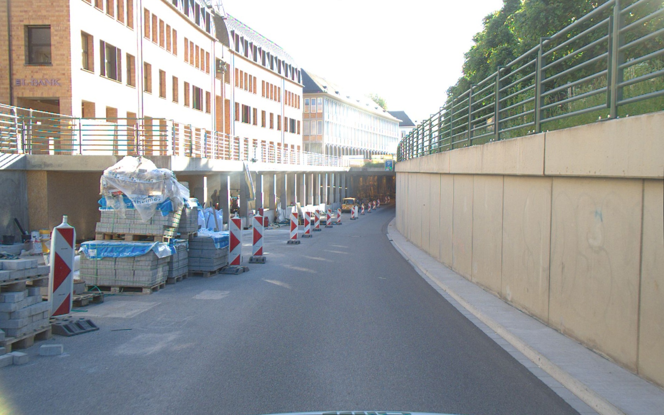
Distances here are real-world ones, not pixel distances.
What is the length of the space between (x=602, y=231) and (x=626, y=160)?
2.94 ft

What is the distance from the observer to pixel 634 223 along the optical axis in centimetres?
496

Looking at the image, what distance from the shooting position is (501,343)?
629cm

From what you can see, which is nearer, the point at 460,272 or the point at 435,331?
the point at 435,331

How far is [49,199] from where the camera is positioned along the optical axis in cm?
1967

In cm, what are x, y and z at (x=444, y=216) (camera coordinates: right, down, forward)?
(272, 30, 1423)

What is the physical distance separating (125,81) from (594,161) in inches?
1449

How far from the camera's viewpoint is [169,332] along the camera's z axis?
21.8 ft

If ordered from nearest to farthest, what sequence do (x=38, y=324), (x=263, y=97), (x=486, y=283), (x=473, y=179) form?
(x=38, y=324), (x=486, y=283), (x=473, y=179), (x=263, y=97)

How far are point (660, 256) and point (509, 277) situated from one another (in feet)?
13.0

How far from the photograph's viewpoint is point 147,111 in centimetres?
4135

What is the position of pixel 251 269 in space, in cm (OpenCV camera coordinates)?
(-203, 148, 1322)

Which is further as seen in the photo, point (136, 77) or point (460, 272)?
point (136, 77)

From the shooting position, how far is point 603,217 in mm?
5510

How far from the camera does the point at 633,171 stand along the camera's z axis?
478 centimetres

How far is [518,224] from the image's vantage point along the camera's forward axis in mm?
8106

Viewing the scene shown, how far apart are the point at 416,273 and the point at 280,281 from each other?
336 centimetres

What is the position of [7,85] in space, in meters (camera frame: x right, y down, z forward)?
(-18.35, -6.30, 31.06)

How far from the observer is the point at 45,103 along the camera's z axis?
3368 cm

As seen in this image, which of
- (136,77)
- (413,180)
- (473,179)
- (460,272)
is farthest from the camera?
(136,77)

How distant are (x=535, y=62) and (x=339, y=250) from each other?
12.3m

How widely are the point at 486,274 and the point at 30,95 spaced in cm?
2967

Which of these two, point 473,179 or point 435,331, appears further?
point 473,179
